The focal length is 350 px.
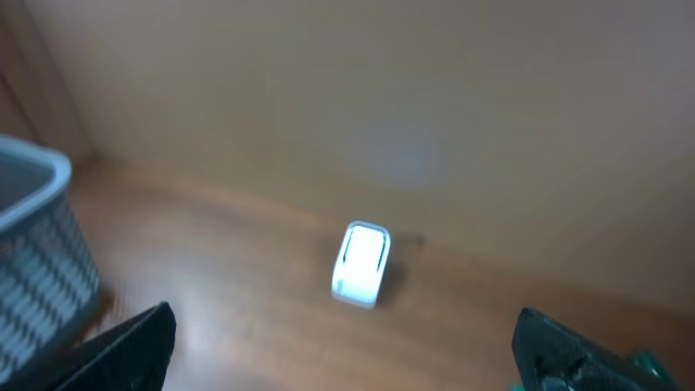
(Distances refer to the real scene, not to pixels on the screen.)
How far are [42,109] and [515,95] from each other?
3.342ft

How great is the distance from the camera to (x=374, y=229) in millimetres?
700

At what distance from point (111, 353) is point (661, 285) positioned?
91.5 centimetres

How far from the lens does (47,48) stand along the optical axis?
0.787 meters

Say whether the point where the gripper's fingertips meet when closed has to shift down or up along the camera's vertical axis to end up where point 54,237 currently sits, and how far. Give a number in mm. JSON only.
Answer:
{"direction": "down", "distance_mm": 28}

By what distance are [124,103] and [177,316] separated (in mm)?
520

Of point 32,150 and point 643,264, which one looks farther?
point 643,264

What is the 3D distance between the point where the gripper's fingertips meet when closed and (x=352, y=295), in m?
0.608

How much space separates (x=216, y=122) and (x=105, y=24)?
0.277 meters

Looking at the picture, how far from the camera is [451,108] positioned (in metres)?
0.589

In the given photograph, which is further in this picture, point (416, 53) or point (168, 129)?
point (168, 129)

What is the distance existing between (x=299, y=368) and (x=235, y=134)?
49.4 cm

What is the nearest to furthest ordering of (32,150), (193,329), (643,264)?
(32,150) < (193,329) < (643,264)

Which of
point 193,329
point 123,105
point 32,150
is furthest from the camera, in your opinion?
point 123,105

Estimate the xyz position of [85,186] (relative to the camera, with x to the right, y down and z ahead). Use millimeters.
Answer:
(-647, -20, 871)

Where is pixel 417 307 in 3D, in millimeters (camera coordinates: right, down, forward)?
(141, 219, 677)

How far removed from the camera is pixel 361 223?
827mm

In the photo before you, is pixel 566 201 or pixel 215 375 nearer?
pixel 215 375

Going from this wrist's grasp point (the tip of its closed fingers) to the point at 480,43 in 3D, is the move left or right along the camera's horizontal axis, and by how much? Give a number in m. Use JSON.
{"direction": "right", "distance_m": 0.200}

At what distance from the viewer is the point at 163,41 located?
68.1 cm

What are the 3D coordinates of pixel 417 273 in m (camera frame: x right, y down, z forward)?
(0.153, 0.165, 0.738)

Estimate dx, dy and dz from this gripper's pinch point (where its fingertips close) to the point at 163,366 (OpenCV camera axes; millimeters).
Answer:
(-46, 10, -5)

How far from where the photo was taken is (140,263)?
71.3cm

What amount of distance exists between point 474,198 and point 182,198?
2.201 ft

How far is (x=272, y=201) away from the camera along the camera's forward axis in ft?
2.860

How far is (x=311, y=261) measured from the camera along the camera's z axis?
744 millimetres

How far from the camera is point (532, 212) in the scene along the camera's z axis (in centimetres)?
66.9
